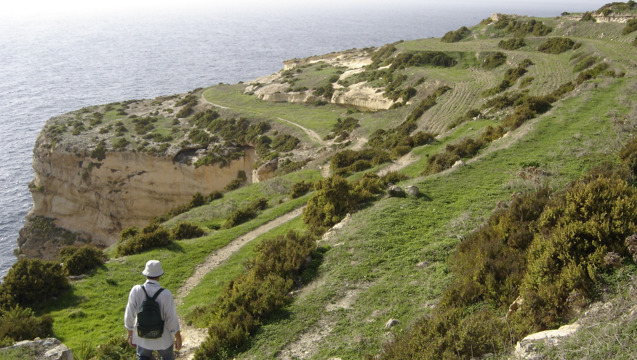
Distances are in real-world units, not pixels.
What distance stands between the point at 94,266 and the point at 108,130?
3727 centimetres

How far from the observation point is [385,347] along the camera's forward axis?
679cm

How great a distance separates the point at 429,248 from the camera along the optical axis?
10.7 meters

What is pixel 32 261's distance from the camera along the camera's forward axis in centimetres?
1333

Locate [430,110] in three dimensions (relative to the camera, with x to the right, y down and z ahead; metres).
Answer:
(9.34, -5.78, 34.03)

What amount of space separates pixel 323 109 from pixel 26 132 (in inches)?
2018

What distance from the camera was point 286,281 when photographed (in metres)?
10.6

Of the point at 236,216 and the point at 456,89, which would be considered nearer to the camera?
the point at 236,216

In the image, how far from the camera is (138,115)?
54.3 meters

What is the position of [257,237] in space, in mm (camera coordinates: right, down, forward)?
(-2571, 2424, 17062)

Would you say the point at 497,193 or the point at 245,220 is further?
the point at 245,220

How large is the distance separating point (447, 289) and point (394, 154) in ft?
53.0

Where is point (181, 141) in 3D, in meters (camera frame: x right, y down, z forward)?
(-14.78, -4.15, 43.78)

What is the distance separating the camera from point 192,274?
14.6 metres

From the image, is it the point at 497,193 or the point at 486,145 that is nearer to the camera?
the point at 497,193

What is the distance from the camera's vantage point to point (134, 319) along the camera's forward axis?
661 centimetres

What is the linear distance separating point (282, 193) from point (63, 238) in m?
32.2

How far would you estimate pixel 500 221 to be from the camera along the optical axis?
9.86 m

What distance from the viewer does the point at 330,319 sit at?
859 cm

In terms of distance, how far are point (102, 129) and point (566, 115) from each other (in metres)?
46.8

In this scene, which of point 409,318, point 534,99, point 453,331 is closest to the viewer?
point 453,331

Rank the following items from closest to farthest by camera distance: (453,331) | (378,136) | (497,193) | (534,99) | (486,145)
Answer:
(453,331)
(497,193)
(486,145)
(534,99)
(378,136)

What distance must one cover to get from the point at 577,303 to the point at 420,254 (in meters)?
4.41
